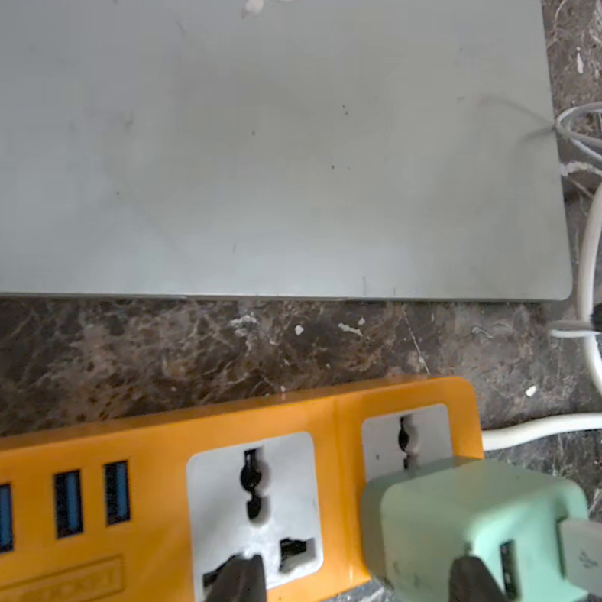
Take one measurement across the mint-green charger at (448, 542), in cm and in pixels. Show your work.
Actual span ≈ 4.9 cm
Edge pixels: (364, 542), (559, 542)
Apparent span = 559 − 364 = 195 px
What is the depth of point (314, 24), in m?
0.178
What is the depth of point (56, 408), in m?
0.134
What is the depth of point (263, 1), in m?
0.168
